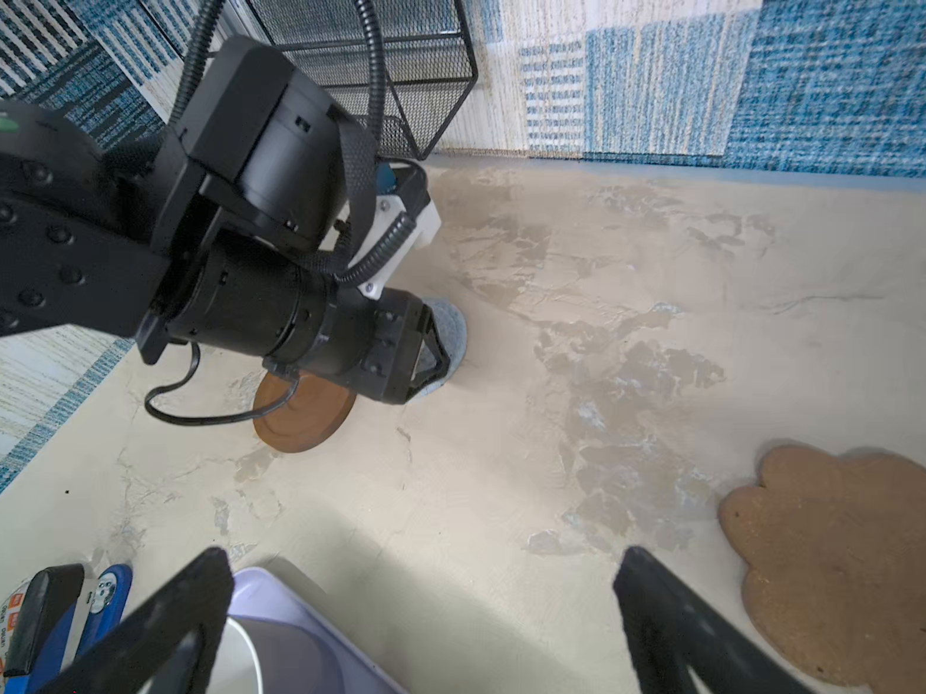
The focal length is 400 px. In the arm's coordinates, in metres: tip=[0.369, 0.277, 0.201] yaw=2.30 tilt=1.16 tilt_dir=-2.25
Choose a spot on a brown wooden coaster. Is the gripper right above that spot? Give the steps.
Brown wooden coaster: pixel (869, 590)
Where the gripper would land: (527, 637)
Gap right in the picture ≈ 0.166 m
Gap up in the picture ≈ 0.011 m
Picture right, in the arm's axes = (cos(yaw), sin(yaw)) = (cos(2.30), sin(2.30)) = (-0.666, 0.746)
Picture up, in the arm's axes = (-sin(yaw), cos(yaw)) = (-0.746, -0.666)
Move = gap right · picture right + gap up · picture up = 0.166 · (-0.666, 0.746) + 0.011 · (-0.746, -0.666) = (-0.119, 0.117) m
New position = tip + move = (0.369, 0.277) + (-0.119, 0.117) = (0.250, 0.394) m
Distance to move = √((-0.119)² + 0.117²) = 0.167 m
Lined up (within 0.02 m)? 0.167 ≥ 0.02, so no
